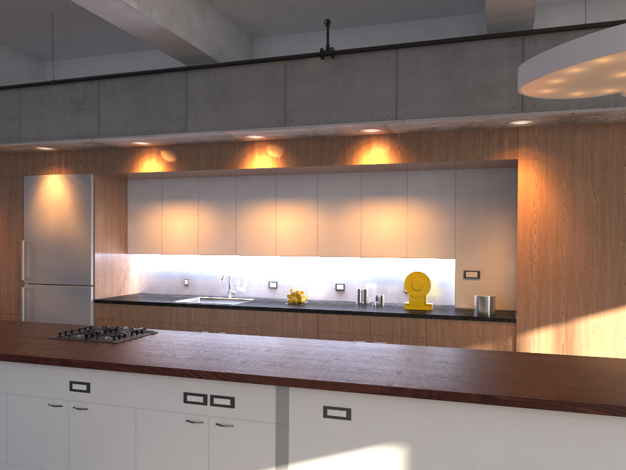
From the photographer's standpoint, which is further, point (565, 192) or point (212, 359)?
point (565, 192)

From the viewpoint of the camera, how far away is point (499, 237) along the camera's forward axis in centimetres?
531

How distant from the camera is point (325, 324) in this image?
5258mm

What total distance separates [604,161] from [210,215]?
407 centimetres

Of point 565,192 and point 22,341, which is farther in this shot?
point 565,192

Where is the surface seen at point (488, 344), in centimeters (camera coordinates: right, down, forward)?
(136, 87, 482)

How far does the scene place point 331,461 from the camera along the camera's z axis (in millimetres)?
3032

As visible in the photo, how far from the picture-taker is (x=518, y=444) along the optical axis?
2.74m

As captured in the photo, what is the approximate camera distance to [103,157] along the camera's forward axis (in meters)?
5.99

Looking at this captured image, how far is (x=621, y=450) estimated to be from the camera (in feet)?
8.55

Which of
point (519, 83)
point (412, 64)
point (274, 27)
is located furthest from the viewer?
point (274, 27)

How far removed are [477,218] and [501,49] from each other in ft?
5.49

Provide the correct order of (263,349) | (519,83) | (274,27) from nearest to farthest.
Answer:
(519,83) < (263,349) < (274,27)

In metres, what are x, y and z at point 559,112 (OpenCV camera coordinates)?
(1.72, -1.03, 4.17)

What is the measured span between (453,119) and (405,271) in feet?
6.32

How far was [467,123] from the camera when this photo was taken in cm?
460

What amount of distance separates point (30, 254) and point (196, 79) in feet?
9.80

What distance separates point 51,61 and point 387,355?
6.00 metres

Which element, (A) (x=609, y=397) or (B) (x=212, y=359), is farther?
(B) (x=212, y=359)

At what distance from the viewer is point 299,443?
3.09 m

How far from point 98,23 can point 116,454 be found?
441 centimetres

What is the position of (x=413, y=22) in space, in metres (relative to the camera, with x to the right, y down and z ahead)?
(0.79, -2.29, 5.54)

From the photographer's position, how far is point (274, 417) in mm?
3127
